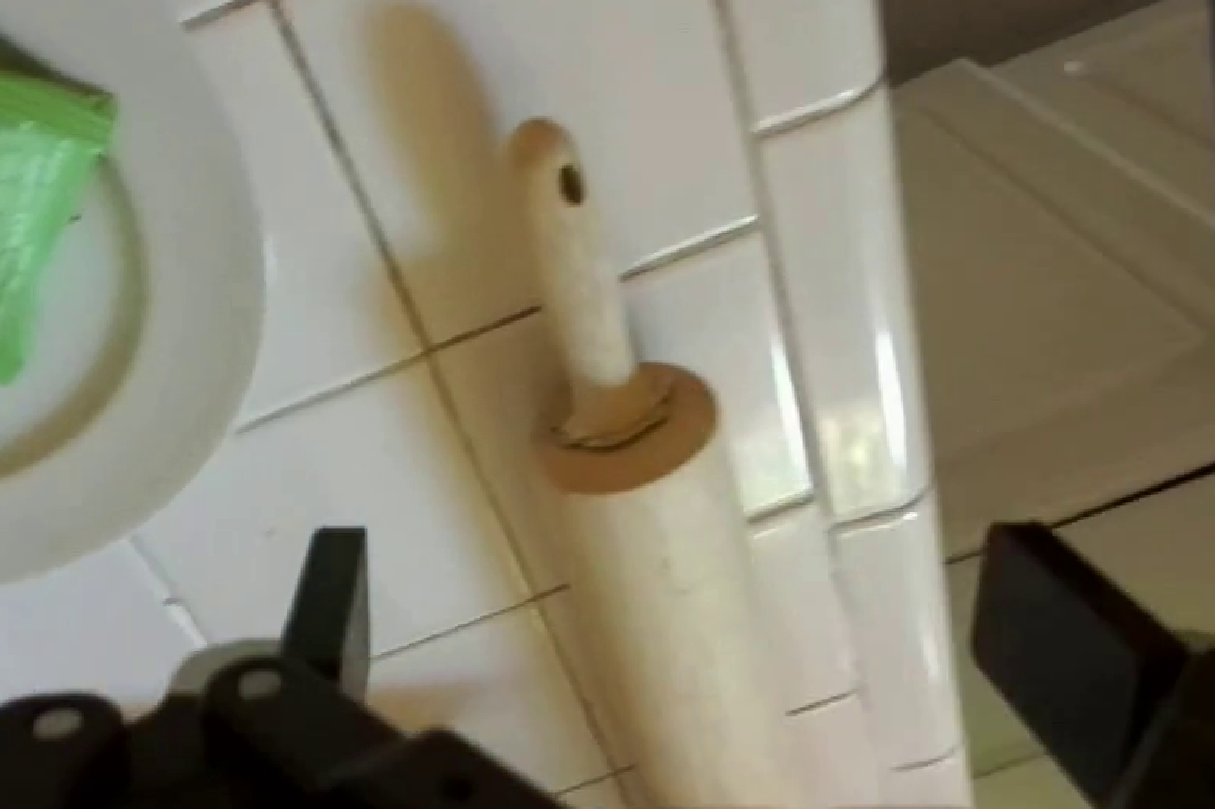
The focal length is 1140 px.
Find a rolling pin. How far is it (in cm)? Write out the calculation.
Pixel: (631, 440)
Edges: (552, 490), (728, 452)
Size in the image = √((728 − 552)² + (490 − 452)²) = 180 px
Actual size ≈ 5.2 cm
Depth = focal length × actual size / size in the image = 1140 × 5.2 / 180 = 32.9 cm
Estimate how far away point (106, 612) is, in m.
0.38
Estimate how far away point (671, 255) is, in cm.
32.9
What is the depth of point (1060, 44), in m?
1.19
